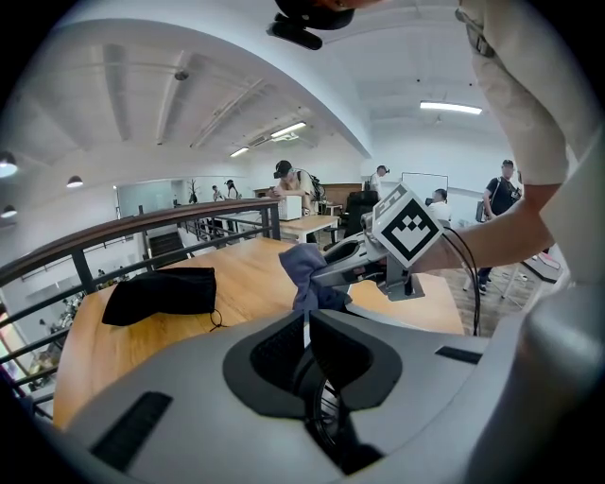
### The spot at x=389, y=132 — depth?
Around 2.86 meters.

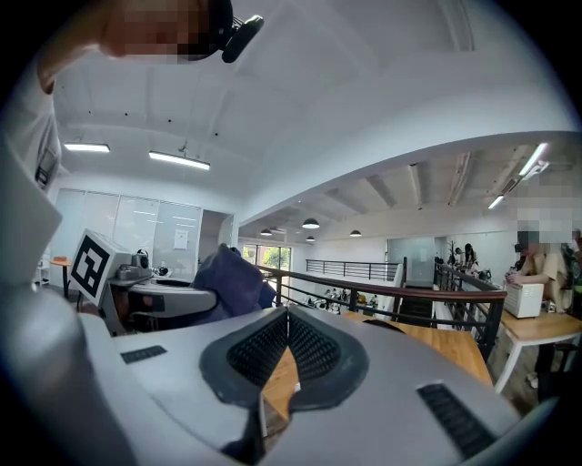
### The spot at x=367, y=200 — depth?
Around 4.93 meters.

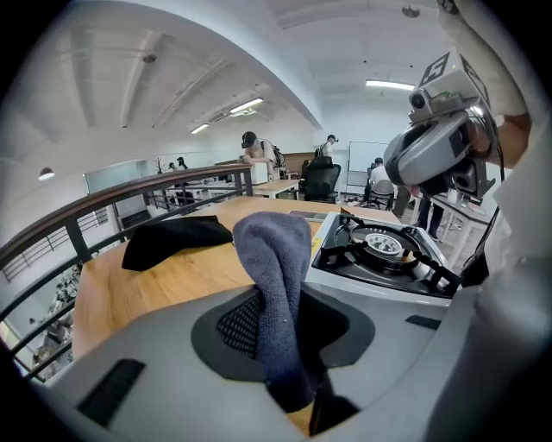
### The spot at x=255, y=249 — depth?
Around 0.10 meters.

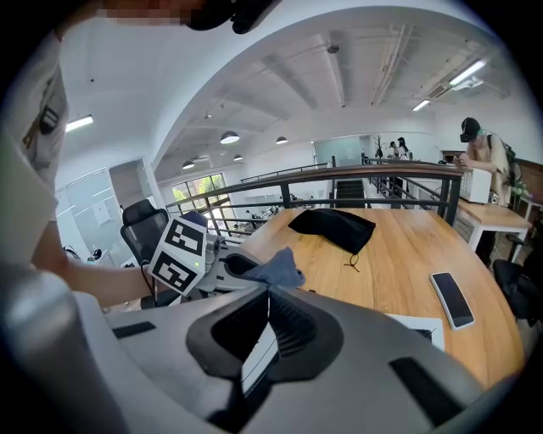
### The spot at x=345, y=190 — depth?
Around 4.92 meters.

